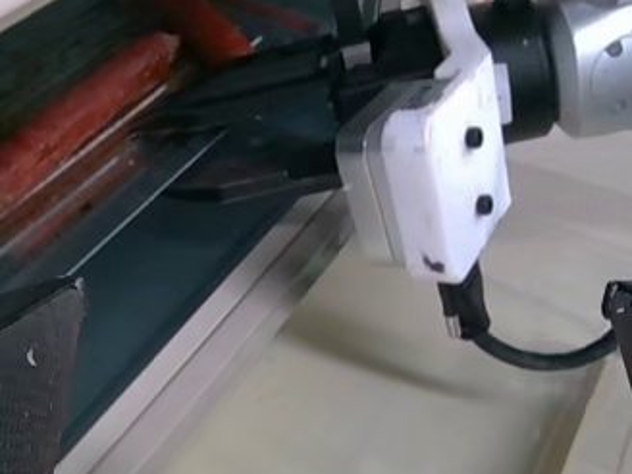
Tell me: the surface at <70, 363> or the surface at <112, 432>, which is nearer the camera? Tell me briefly.
Looks like the surface at <70, 363>.
How far is the surface at <449, 54> from me, looking through this camera? Tell me briefly.
About 0.215 m.
Is the camera more than 0.5 m away from the surface at <137, 395>? Write 1 for yes and 0 for no.
0
How far off is the surface at <203, 394> from whoever took this picture? Tell me briefly.
It's 0.259 m away.
What's the camera's distance to the surface at <569, 424>? Tell me briefly.
0.277 m.
